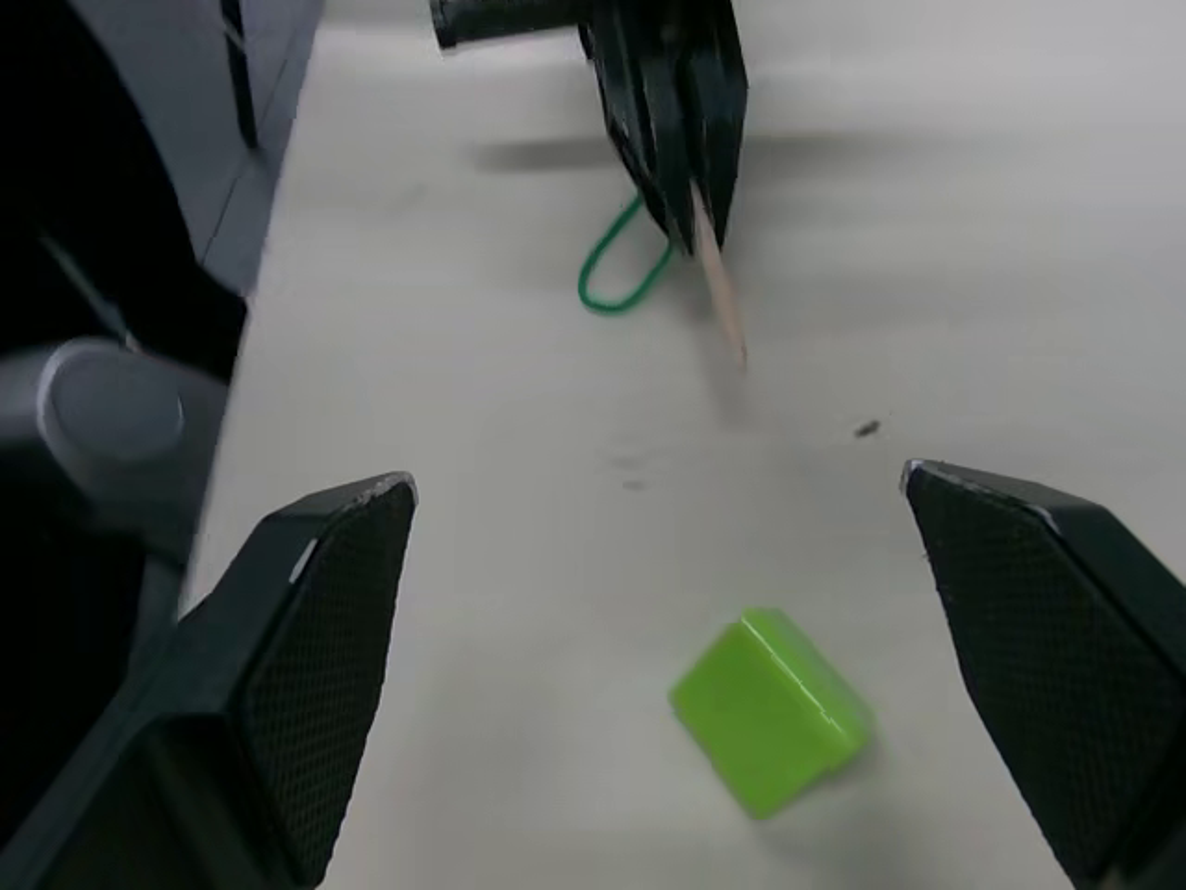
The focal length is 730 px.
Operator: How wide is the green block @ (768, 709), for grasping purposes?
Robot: approximately 29 mm
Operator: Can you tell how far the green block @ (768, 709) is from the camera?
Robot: approximately 129 mm
